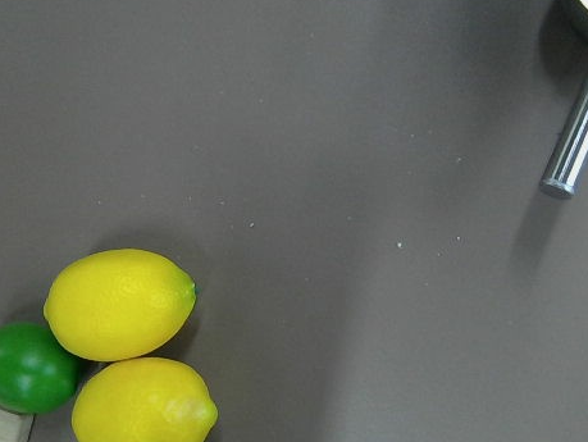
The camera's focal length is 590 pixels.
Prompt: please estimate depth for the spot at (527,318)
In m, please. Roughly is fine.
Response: 0.36 meters

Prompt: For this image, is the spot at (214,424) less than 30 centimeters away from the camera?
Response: Nope

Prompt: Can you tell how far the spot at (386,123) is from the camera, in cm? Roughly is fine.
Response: 38 centimeters

